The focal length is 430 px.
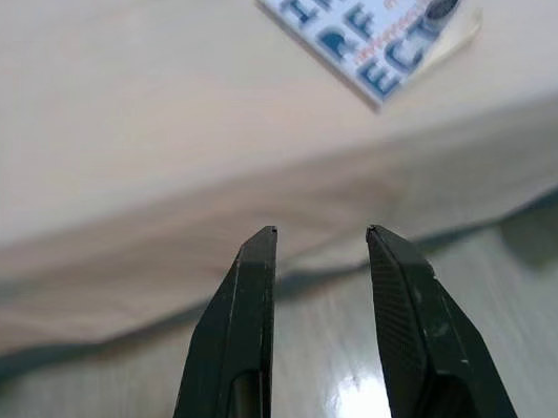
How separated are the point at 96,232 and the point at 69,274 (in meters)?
0.06

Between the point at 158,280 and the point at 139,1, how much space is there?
310mm

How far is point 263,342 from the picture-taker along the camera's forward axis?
0.07m

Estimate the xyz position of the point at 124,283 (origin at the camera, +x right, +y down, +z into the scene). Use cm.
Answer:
(-15.5, 7.4, 42.9)

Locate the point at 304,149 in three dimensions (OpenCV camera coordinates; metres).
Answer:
(0.024, -0.055, 0.391)

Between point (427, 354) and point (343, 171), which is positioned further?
point (343, 171)

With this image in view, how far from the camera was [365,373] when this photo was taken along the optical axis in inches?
27.00

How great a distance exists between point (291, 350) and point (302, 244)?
294mm

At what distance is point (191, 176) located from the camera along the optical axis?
37.9 centimetres

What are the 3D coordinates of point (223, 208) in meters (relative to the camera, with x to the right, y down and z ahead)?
(-0.052, -0.001, 0.394)

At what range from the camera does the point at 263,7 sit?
45.2 cm

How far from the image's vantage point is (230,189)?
38.6 centimetres

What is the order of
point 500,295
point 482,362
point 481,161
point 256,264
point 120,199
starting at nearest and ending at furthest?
point 482,362 < point 256,264 < point 120,199 < point 481,161 < point 500,295

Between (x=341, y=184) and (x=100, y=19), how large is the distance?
31.7 centimetres

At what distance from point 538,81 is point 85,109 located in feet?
1.48

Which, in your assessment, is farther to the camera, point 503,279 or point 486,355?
point 503,279

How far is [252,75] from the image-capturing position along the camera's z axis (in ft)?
1.37

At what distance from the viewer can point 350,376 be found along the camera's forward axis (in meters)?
0.68

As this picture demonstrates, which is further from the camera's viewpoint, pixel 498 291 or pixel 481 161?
pixel 498 291

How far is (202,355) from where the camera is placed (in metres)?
0.07

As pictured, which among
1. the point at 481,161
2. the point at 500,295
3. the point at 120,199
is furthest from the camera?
the point at 500,295

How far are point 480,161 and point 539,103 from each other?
0.08 meters

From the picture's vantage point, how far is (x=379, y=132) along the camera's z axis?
1.308 feet
